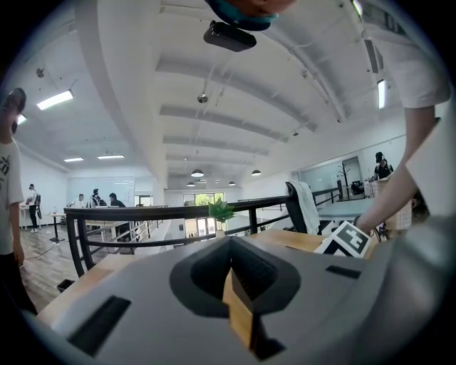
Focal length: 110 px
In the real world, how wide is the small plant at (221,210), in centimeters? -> Around 12.4 cm, I'd say.
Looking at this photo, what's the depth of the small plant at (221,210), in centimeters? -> Looks like 48.9 cm.
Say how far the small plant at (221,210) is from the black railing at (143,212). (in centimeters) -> I'd say 54.2 cm.
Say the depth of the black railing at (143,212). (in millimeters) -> The camera is 587 mm from the black railing at (143,212).
